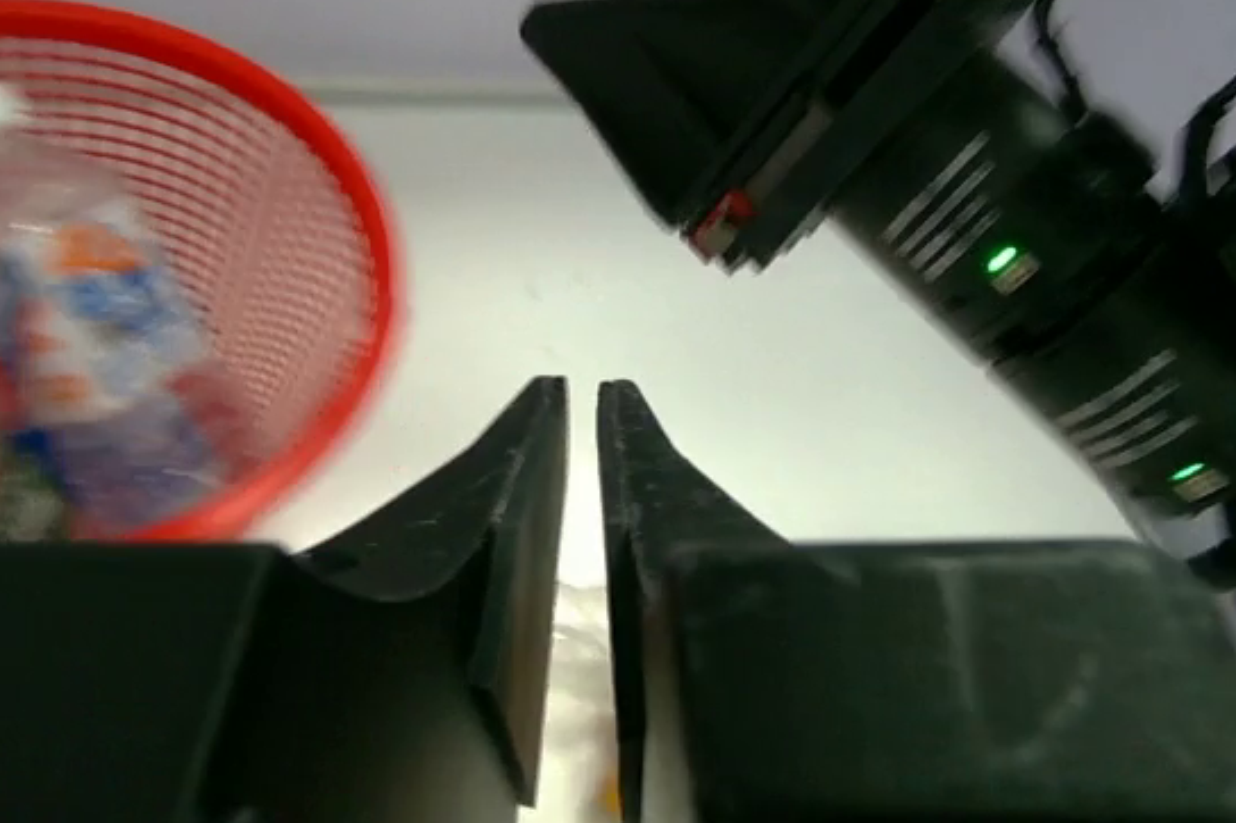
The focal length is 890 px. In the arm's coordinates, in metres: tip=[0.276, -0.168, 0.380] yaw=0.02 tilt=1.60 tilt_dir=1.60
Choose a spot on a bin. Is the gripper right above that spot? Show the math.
Bin: pixel (346, 228)
Going straight down, the gripper lands at: (319, 814)
Error right in the image ≈ -0.048 m, after correcting for the viewing angle (in raw pixels, the point is right of the landing spot)
Error up in the image ≈ 0.185 m
Image right, in the arm's axes = (cos(yaw), sin(yaw)) = (cos(0.02), sin(0.02)) = (1.000, 0.020)
Image up, in the arm's axes = (-sin(yaw), cos(yaw)) = (-0.020, 1.000)
Move = error right × image right + error up × image up = -0.048 × (1.000, 0.020) + 0.185 × (-0.020, 1.000) = (-0.052, 0.184) m
Goal = tip + move = (0.276, -0.168) + (-0.052, 0.184) = (0.224, 0.016) m
Distance to move = √((-0.052)² + 0.184²) = 0.191 m
Lined up (within 0.02 m)? 0.191 ≥ 0.02, so no
